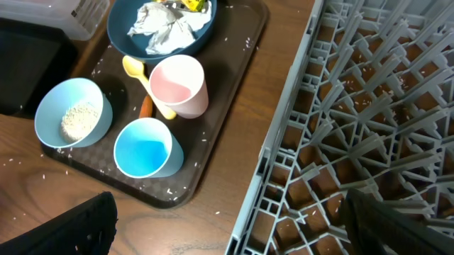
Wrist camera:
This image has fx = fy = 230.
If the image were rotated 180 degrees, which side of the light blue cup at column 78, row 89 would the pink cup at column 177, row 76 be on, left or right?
Left

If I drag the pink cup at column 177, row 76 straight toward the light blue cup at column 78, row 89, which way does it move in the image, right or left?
Left

